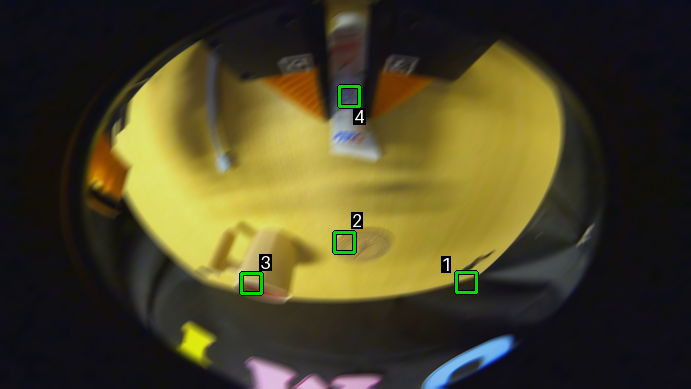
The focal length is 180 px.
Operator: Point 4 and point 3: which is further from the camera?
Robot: point 3
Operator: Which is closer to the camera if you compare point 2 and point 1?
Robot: point 2
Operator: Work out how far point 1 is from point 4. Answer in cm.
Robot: 64.7
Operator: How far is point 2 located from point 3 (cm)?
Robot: 15.6
